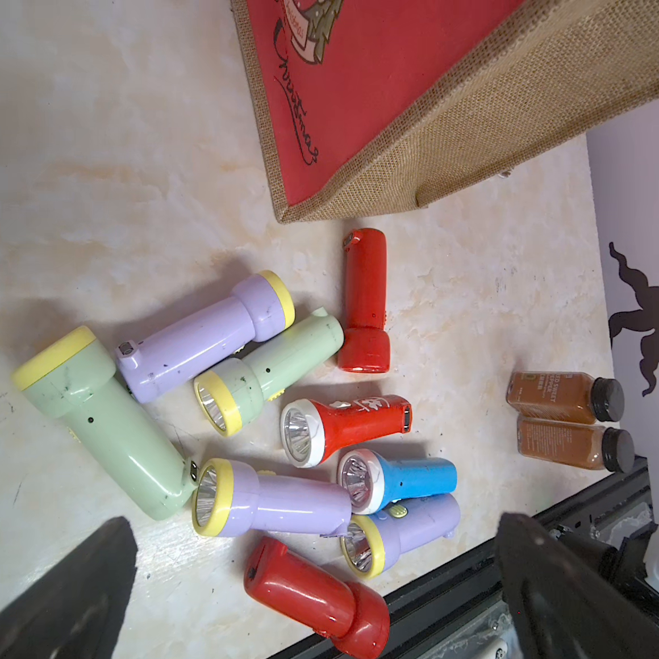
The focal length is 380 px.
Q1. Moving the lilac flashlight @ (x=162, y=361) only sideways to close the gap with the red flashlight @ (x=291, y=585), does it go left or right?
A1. right

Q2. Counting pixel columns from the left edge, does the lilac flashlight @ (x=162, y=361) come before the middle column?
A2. yes

